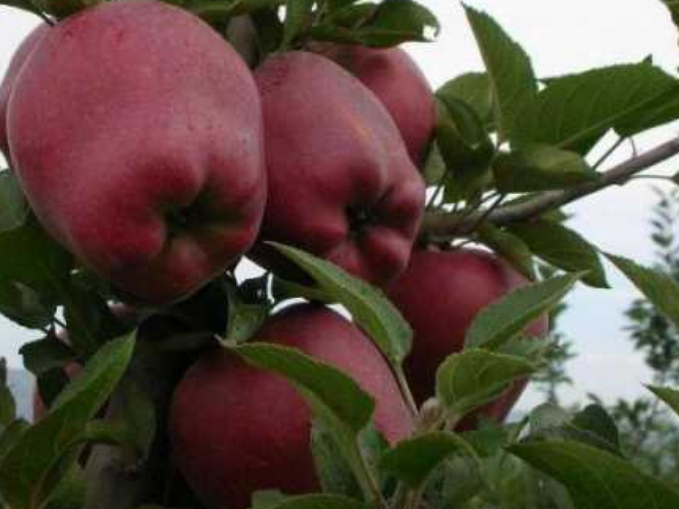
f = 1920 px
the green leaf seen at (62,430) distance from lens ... 21.7 inches.
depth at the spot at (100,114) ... 21.5 inches.
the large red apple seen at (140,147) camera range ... 21.3 inches.
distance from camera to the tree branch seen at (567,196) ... 26.6 inches.
